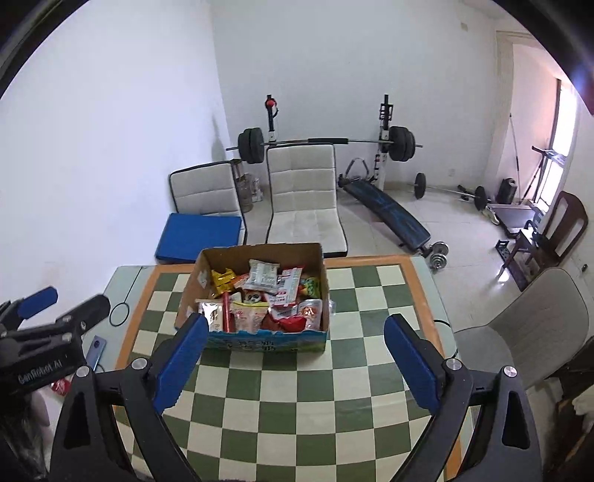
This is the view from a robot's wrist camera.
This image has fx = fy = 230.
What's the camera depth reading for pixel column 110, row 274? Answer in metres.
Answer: 0.68 metres
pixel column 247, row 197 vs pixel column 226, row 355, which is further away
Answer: pixel column 247, row 197
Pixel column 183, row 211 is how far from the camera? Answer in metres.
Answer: 1.21 metres
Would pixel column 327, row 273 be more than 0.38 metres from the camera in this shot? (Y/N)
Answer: Y
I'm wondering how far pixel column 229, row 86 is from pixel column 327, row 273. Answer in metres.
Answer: 1.98 metres
